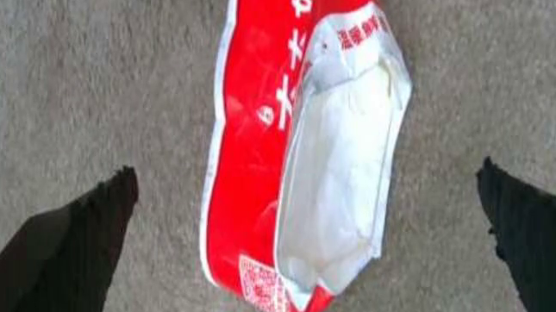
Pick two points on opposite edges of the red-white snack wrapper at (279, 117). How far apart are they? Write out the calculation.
Physical size ≈ 10.0 cm
Endpoints: (215, 105), (395, 139)
Size in pixels = √((395 - 215)² + (139 - 105)²) = 183 px
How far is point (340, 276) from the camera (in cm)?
20.9
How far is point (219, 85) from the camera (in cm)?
23.7
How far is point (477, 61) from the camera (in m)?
0.201
